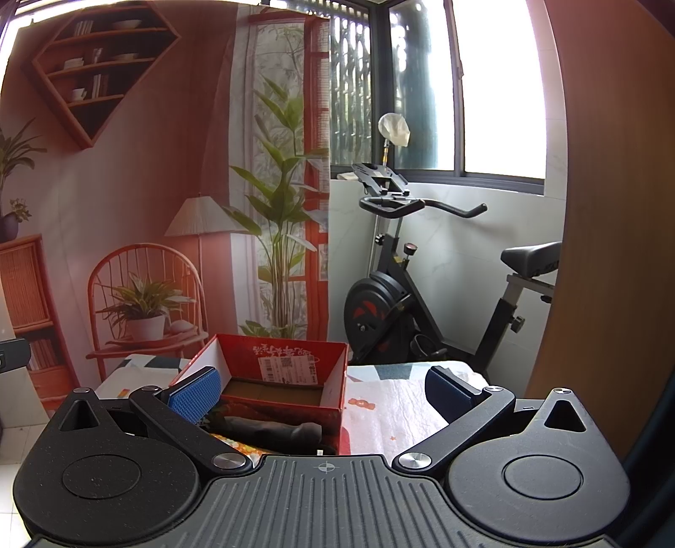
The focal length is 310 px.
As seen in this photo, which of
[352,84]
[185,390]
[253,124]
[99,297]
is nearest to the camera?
[185,390]

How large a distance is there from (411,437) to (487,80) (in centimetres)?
155.1

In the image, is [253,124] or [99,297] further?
[253,124]

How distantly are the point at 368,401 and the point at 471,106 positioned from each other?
1.447 meters

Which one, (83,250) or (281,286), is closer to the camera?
(83,250)

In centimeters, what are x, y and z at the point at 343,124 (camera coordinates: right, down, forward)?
(13.0, -104.3, 174.2)

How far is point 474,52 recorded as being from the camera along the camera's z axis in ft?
3.590

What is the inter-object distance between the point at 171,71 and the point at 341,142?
121.5 centimetres

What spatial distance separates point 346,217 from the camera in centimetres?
163.1

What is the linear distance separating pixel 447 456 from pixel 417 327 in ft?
4.319

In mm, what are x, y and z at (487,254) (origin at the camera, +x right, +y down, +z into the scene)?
(693, -164, 1191)

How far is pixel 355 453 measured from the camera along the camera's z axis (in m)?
0.526

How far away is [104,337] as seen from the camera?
2.904 feet

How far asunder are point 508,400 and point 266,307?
1.129 metres

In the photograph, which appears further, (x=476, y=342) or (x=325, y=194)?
(x=476, y=342)

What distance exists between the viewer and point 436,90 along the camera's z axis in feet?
4.602

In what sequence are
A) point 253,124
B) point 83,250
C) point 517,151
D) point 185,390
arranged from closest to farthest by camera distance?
1. point 185,390
2. point 83,250
3. point 253,124
4. point 517,151

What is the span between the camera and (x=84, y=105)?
62.8 centimetres

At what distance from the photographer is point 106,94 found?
2.149 feet

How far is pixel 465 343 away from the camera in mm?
1342

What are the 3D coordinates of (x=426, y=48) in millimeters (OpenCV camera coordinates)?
(614, -1450, 1362)

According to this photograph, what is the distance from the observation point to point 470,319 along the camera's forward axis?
4.315ft

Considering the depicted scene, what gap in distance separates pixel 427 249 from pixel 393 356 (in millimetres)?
552
